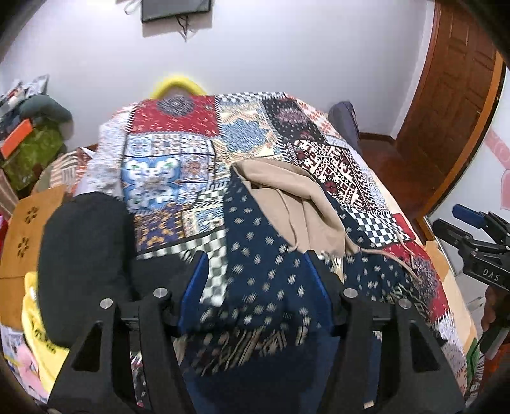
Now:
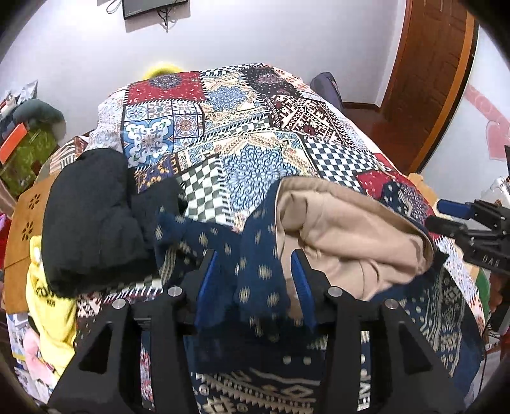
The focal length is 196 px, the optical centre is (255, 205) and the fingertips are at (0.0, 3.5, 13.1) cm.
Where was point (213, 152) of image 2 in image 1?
[223, 222]
